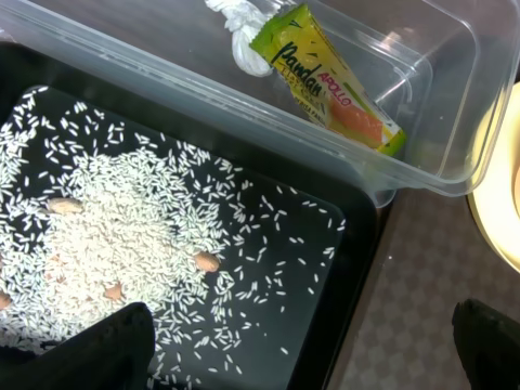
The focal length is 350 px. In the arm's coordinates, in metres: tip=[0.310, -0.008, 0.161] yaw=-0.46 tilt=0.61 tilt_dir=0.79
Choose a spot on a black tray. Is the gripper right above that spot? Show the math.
Black tray: at (3, 68)
Going straight down, the gripper lands at: (248, 267)
Gap right in the image ≈ -0.158 m
Gap up in the image ≈ 0.125 m
Image right, in the arm's axes = (cos(yaw), sin(yaw)) = (cos(-0.46), sin(-0.46)) = (0.896, -0.444)
Image up, in the arm's axes = (-sin(yaw), cos(yaw)) = (0.444, 0.896)
Move = gap right * image right + gap up * image up = -0.158 * (0.896, -0.444) + 0.125 * (0.444, 0.896) = (-0.086, 0.182) m
Goal = tip + move = (0.310, -0.008) + (-0.086, 0.182) = (0.224, 0.174) m
Length of the move = sqrt((-0.086)^2 + 0.182^2) = 0.201 m
Lined up (within 0.02 m)? 0.201 >= 0.02, so no
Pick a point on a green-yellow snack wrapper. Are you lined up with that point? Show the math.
Green-yellow snack wrapper: at (293, 44)
Going straight down, the gripper lands at: (248, 267)
Gap right in the image ≈ 0.021 m
Gap up in the image ≈ 0.147 m
Image right, in the arm's axes = (cos(yaw), sin(yaw)) = (cos(-0.46), sin(-0.46)) = (0.896, -0.444)
Image up, in the arm's axes = (-sin(yaw), cos(yaw)) = (0.444, 0.896)
Move = gap right * image right + gap up * image up = 0.021 * (0.896, -0.444) + 0.147 * (0.444, 0.896) = (0.084, 0.122) m
Goal = tip + move = (0.310, -0.008) + (0.084, 0.122) = (0.394, 0.114) m
Length of the move = sqrt(0.084^2 + 0.122^2) = 0.148 m
Lined up (within 0.02 m)? 0.148 >= 0.02, so no
